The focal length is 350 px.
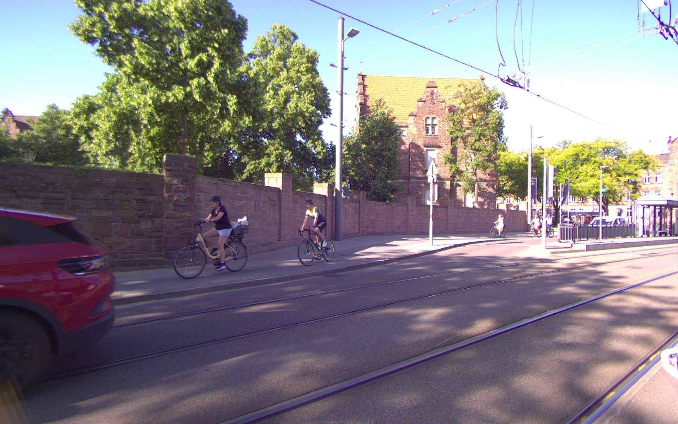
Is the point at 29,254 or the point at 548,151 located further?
the point at 548,151

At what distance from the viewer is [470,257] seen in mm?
12463

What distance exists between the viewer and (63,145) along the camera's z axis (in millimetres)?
59650

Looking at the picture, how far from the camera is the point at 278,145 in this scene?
31.9 meters

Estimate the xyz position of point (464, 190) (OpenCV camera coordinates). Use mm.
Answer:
(14832, -2815, 41897)

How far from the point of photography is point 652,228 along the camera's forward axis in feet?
91.0

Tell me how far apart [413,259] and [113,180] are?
884cm

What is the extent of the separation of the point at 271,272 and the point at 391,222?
52.4ft

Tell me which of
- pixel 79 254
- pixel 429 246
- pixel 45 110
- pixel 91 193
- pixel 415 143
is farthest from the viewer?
pixel 45 110

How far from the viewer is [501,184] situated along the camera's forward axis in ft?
210

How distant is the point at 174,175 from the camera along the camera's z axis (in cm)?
883

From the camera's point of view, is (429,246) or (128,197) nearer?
(128,197)

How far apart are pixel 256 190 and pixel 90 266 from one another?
28.5ft

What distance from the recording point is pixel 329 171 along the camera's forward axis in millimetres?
28420

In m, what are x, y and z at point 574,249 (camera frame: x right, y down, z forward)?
(10.89, 1.56, 16.30)

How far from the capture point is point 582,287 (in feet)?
24.7

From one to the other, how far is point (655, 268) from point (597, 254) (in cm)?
399

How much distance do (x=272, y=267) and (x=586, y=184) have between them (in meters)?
51.2

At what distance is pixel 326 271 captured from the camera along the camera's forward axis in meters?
9.19

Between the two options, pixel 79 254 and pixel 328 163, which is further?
pixel 328 163

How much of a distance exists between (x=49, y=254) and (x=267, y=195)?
9.29 meters

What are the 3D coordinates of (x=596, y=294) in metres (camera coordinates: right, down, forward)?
(5.05, 1.52, 6.90)

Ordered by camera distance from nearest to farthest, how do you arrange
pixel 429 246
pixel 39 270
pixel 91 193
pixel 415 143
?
1. pixel 39 270
2. pixel 91 193
3. pixel 429 246
4. pixel 415 143
